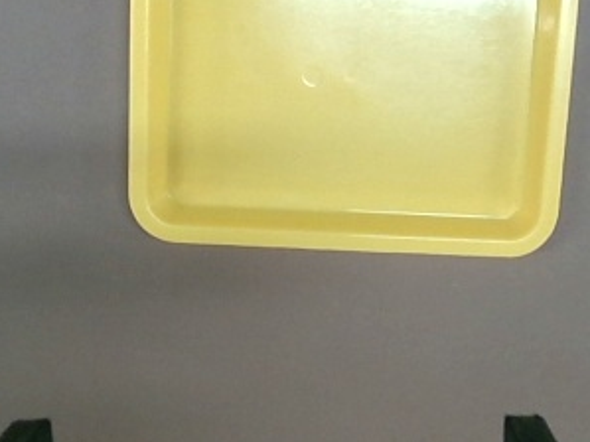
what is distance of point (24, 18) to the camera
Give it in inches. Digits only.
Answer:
23.3
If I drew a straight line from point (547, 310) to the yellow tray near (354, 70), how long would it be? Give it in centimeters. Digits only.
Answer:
25.3
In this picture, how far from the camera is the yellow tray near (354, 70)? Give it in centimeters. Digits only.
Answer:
58.9
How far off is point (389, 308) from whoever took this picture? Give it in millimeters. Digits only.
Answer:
633
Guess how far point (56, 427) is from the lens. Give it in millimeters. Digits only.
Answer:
673
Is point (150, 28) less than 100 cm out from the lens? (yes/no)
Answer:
Yes
